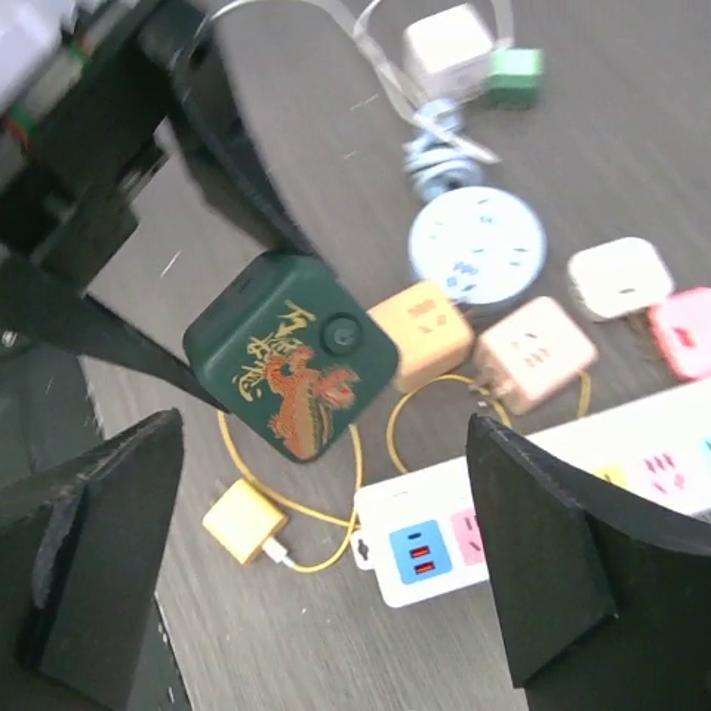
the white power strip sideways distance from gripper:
0.246 m right.
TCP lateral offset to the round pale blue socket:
0.112 m right.
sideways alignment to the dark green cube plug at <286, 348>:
0.013 m left.
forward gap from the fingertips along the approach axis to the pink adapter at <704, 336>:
0.195 m.
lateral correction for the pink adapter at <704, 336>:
Right.
